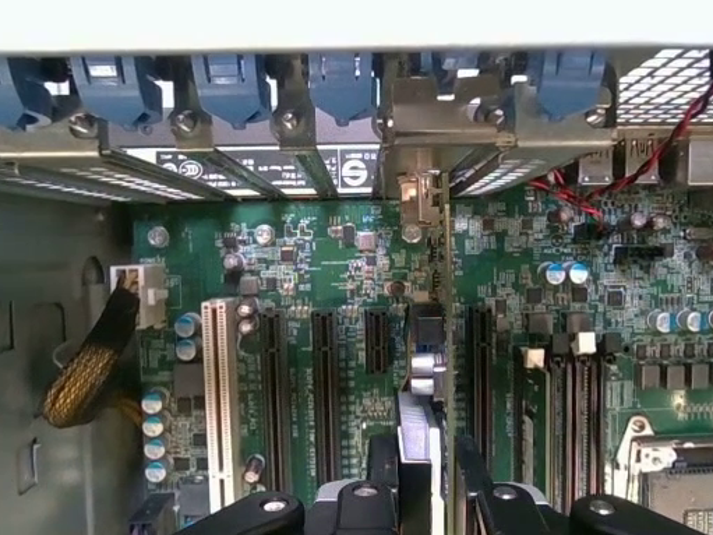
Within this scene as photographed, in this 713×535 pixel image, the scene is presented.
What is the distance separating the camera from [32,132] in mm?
109

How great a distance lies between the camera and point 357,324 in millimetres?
221

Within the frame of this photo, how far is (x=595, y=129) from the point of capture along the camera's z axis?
0.11 meters

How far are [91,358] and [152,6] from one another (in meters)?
0.12

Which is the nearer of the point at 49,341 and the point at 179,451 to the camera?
the point at 49,341

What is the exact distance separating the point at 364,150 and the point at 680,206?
0.526 feet

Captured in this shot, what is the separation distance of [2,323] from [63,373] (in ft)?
0.07

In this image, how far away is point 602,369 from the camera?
0.712 ft

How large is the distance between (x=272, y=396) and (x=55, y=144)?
13.5 centimetres

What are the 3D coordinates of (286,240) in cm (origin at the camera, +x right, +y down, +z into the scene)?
(-2.7, -1.0, 22.0)

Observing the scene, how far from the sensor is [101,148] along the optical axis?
0.11 metres

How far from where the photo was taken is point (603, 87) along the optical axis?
0.11 meters

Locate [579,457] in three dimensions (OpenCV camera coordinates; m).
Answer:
(0.092, 0.078, 0.219)

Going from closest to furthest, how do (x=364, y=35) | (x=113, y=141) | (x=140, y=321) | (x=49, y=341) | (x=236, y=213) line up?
(x=364, y=35) → (x=113, y=141) → (x=49, y=341) → (x=140, y=321) → (x=236, y=213)

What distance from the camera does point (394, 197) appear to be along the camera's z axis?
0.708ft

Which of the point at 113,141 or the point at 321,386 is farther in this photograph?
the point at 321,386

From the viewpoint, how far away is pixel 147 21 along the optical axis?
6.7 centimetres

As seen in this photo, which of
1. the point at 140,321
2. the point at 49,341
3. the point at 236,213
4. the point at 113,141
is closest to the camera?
the point at 113,141

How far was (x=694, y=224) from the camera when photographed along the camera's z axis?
0.22 meters

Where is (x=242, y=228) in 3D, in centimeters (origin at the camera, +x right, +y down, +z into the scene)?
(-4.5, -1.5, 22.1)

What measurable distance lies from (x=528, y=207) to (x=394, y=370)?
0.09 meters

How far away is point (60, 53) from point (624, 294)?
212 mm

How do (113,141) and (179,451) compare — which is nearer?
(113,141)
